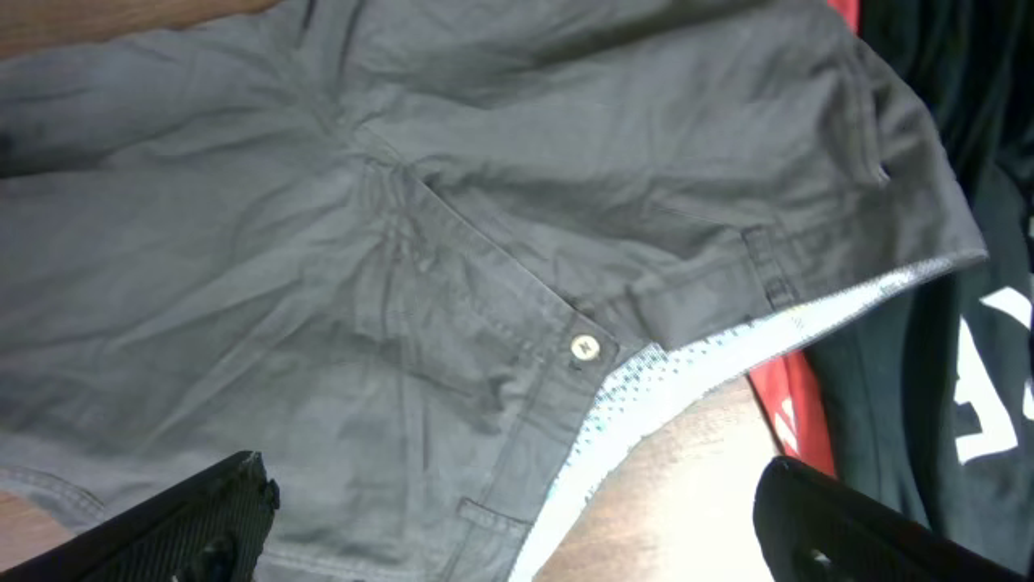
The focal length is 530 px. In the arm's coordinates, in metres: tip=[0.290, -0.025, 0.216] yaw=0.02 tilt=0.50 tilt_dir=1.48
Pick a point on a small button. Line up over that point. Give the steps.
Small button: pixel (584, 346)
Going straight down, the gripper lands at: (492, 370)
Gap right in the picture: about 0.056 m
Gap up in the picture: about 0.015 m
Picture right, in the arm's axes = (cos(yaw), sin(yaw)) = (cos(0.02), sin(0.02)) = (1.000, 0.020)
Picture up, in the arm's axes = (-sin(yaw), cos(yaw)) = (-0.020, 1.000)
Move = gap right * picture right + gap up * picture up = 0.056 * (1.000, 0.020) + 0.015 * (-0.020, 1.000) = (0.056, 0.016) m
New position = tip + move = (0.290, -0.025) + (0.056, 0.016) = (0.346, -0.009) m
Distance to move = sqrt(0.056^2 + 0.016^2) = 0.058 m
Already lined up (within 0.02 m)? 0.058 >= 0.02, so no
